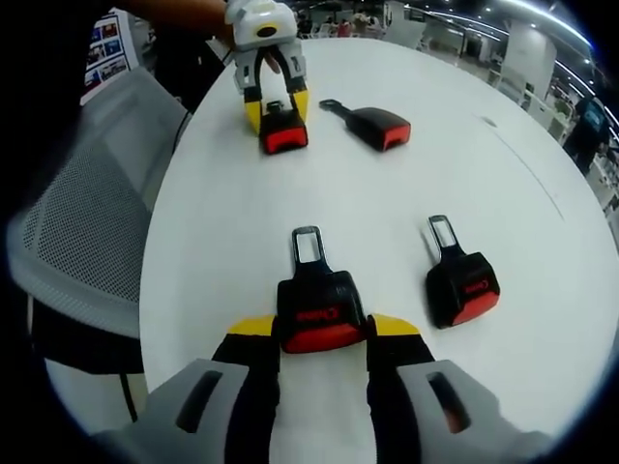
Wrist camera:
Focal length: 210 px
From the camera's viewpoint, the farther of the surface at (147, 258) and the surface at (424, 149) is the surface at (424, 149).
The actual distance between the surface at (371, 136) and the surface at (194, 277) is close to 235mm.
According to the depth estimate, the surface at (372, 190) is 189mm from the camera.
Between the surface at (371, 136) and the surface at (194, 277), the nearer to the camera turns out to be the surface at (194, 277).
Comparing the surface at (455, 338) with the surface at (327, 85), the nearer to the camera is the surface at (455, 338).
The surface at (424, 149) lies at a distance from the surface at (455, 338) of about 219mm.
